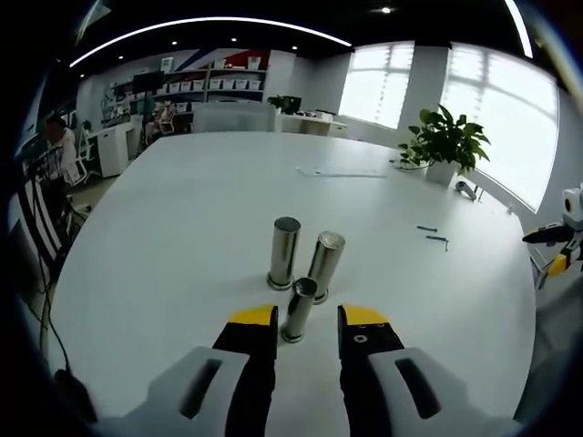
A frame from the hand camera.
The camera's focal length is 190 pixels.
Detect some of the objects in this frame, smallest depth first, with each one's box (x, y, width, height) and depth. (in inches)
silver metal cylinder: [281, 277, 37, 66], 3.8 in
silver metal cylinder: [308, 231, 37, 73], 5.1 in
silver metal cylinder: [267, 217, 34, 73], 5.3 in
green potted plant: [399, 105, 91, 81], 24.0 in
office chair: [192, 102, 84, 31], 31.3 in
green potted plant: [267, 95, 24, 19], 108.5 in
white storage bin: [169, 83, 11, 10], 114.4 in
white storage bin: [179, 81, 12, 11], 118.9 in
white storage bin: [191, 80, 13, 11], 123.7 in
white storage bin: [209, 79, 12, 10], 130.7 in
white storage bin: [248, 56, 13, 14], 134.0 in
white storage bin: [222, 79, 13, 10], 136.7 in
white storage bin: [249, 80, 12, 10], 148.6 in

